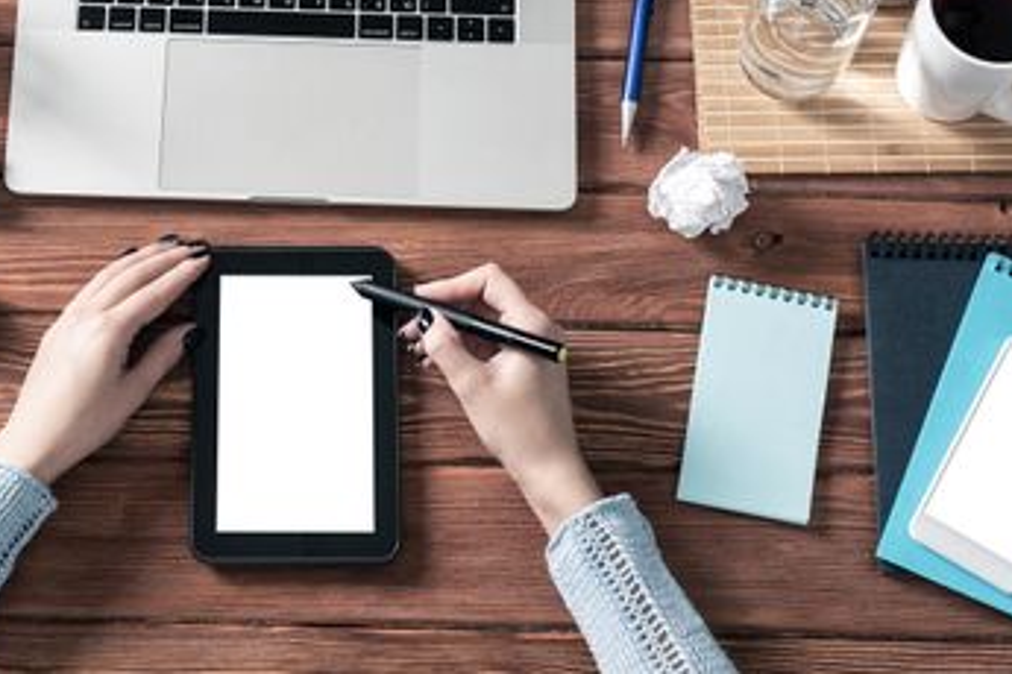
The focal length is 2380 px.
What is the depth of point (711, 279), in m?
1.488
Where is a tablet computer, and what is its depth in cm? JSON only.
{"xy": [294, 411], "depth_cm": 145.3}
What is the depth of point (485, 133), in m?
1.508
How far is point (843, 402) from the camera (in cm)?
146.8
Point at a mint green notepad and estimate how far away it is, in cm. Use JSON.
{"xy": [758, 400], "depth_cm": 146.7}
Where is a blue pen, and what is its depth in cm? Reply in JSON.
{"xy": [638, 36], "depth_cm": 152.4}
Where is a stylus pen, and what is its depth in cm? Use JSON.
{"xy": [464, 320], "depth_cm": 144.8}
